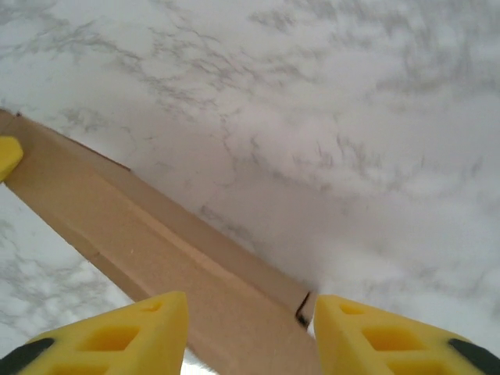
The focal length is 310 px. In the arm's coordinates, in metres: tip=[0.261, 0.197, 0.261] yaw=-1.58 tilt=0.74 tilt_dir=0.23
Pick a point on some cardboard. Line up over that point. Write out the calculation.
Cardboard: pixel (251, 312)
Spot straight below the gripper: (285, 295)
Error right in the picture ≈ -0.020 m
Error up in the picture ≈ -0.010 m
Picture right, in the arm's axes = (cos(yaw), sin(yaw)) = (cos(-1.58), sin(-1.58)) = (-0.009, -1.000)
Picture up, in the arm's axes = (-sin(yaw), cos(yaw)) = (1.000, -0.009)
Move = error right · picture right + error up · picture up = -0.020 · (-0.009, -1.000) + (-0.010) · (1.000, -0.009) = (-0.010, 0.020) m
Goal = tip + move = (0.261, 0.197) + (-0.010, 0.020) = (0.251, 0.217) m
Distance to move = √((-0.010)² + 0.020²) = 0.022 m
Already lined up (within 0.02 m)? 0.022 ≥ 0.02, so no
